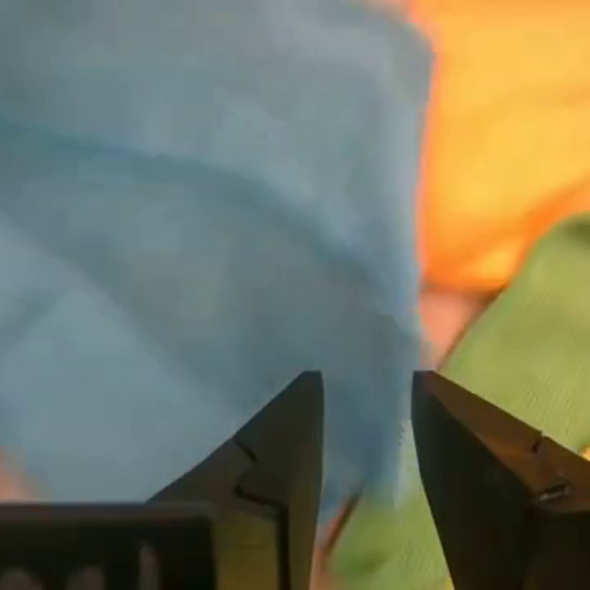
Prompt: To line the tool tip up with the blue towel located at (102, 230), do you move up or down in the image?
Response: up

Prompt: what's the side-to-side gap from the fingers to the blue towel
Response: left by 0.082 m

